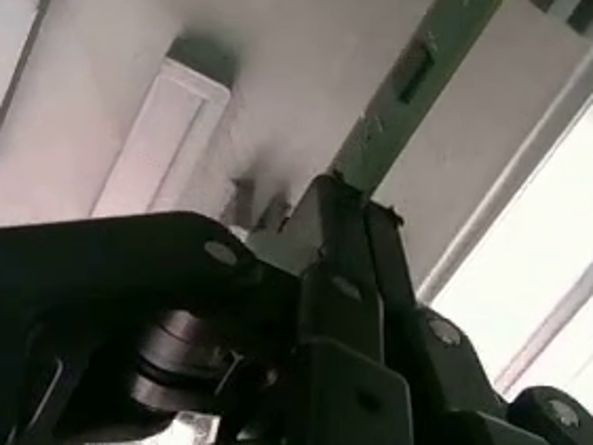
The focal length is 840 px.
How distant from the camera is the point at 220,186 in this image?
0.221m

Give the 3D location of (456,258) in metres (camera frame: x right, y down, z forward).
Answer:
(0.046, 0.010, 0.238)

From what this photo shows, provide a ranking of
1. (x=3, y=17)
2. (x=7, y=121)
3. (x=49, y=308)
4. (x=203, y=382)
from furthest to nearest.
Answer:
(x=7, y=121), (x=3, y=17), (x=203, y=382), (x=49, y=308)

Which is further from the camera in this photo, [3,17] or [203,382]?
[3,17]

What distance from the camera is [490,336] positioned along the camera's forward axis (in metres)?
0.251

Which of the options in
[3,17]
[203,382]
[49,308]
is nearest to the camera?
[49,308]

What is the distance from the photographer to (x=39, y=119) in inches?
8.36

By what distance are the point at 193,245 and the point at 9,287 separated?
32 mm

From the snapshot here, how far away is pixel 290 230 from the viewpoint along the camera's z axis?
0.163 m

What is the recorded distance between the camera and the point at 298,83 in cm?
21.0

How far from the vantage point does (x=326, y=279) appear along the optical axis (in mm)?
125

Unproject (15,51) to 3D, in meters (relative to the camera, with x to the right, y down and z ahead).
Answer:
(-0.065, -0.040, 0.197)

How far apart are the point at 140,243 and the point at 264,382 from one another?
26mm

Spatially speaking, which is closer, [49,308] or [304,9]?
[49,308]

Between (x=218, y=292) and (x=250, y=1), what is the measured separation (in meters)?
0.109

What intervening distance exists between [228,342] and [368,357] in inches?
0.74

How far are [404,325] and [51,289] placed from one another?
0.058 m

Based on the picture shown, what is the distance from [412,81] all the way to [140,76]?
7.3 centimetres

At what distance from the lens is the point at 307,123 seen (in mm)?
214

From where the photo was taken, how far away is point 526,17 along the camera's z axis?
20.4 centimetres

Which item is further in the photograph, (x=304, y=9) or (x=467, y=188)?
(x=467, y=188)

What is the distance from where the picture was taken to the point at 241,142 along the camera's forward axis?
21.6 cm

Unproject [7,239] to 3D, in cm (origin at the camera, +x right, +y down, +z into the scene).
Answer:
(-3.4, 0.2, 9.7)
